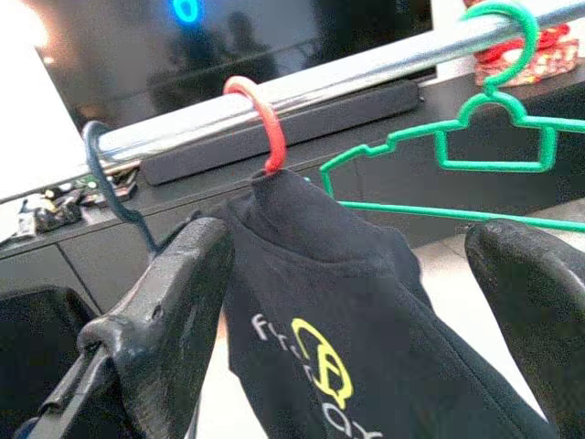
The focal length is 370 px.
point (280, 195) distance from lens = 0.19 meters
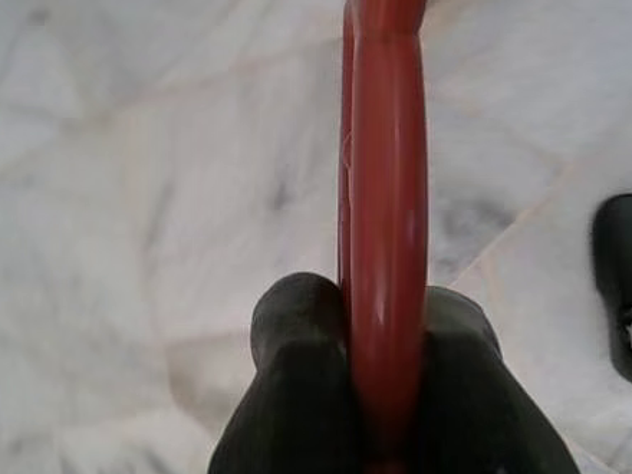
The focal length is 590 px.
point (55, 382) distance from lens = 0.84 meters
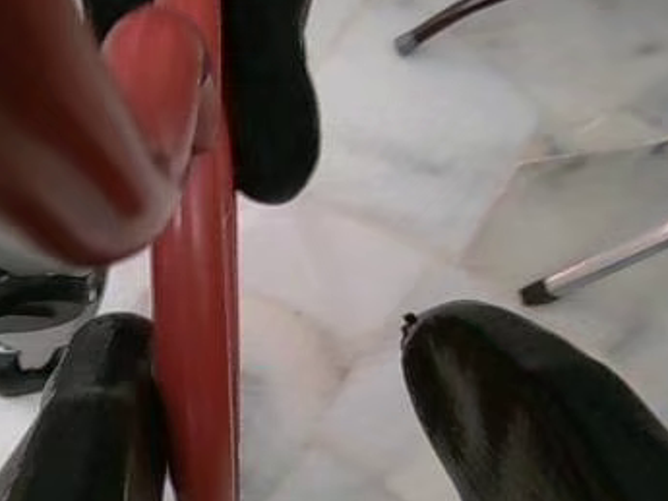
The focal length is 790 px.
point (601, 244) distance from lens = 0.98 meters
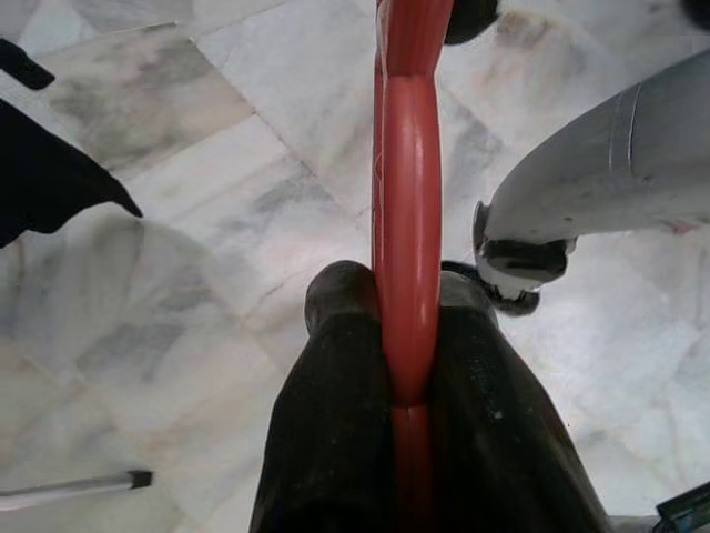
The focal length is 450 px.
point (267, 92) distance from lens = 0.92 meters
